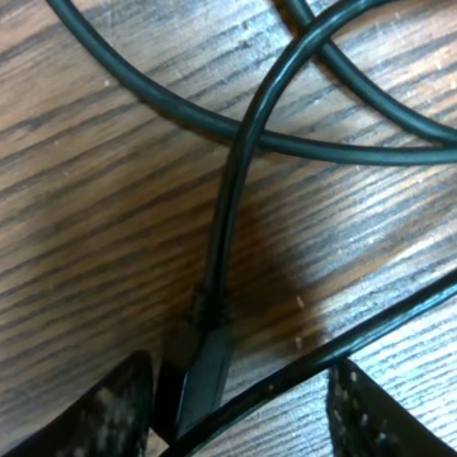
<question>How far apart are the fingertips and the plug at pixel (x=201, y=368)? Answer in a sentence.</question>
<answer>The gap between the jaw tips and the plug at pixel (x=201, y=368) is about 1.1 centimeters.</answer>
